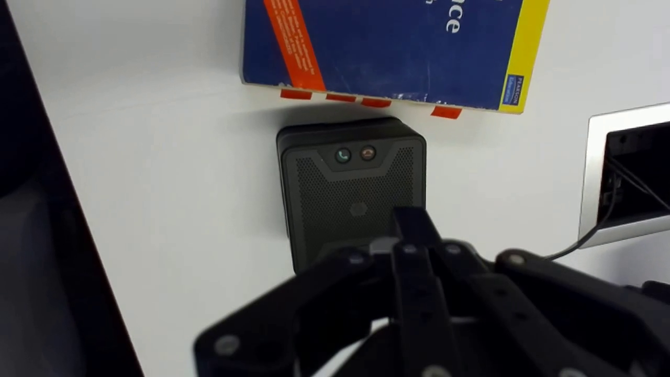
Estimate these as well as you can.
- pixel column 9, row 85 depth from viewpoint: 38.5 cm.
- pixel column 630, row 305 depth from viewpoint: 9.8 cm.
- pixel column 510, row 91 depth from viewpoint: 33.2 cm.
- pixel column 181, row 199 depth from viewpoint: 36.3 cm.
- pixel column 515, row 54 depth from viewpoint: 32.3 cm.
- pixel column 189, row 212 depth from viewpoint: 36.8 cm.
